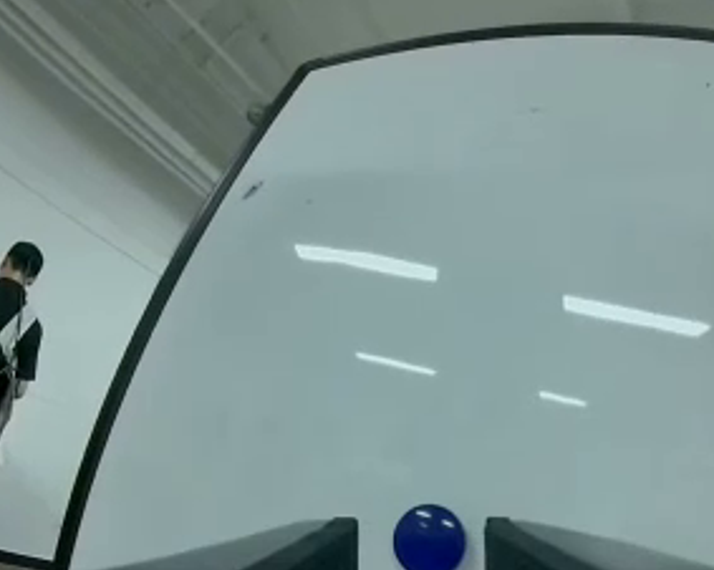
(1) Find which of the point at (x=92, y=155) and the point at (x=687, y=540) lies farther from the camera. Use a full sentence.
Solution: Comparing how far the point at (x=92, y=155) and the point at (x=687, y=540) are from the camera, the farther is the point at (x=92, y=155).
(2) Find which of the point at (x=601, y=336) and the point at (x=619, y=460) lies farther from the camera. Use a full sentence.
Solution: Comparing how far the point at (x=601, y=336) and the point at (x=619, y=460) are from the camera, the farther is the point at (x=601, y=336).
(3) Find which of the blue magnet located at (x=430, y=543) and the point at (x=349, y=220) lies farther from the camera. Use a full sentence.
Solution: Comparing how far the blue magnet located at (x=430, y=543) and the point at (x=349, y=220) are from the camera, the farther is the point at (x=349, y=220).
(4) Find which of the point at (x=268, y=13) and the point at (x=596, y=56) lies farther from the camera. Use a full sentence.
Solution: Comparing how far the point at (x=268, y=13) and the point at (x=596, y=56) are from the camera, the farther is the point at (x=268, y=13).
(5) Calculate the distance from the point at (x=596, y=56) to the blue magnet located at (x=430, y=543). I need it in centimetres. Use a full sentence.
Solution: The Euclidean distance from the point at (x=596, y=56) to the blue magnet located at (x=430, y=543) measures 35.3 cm.
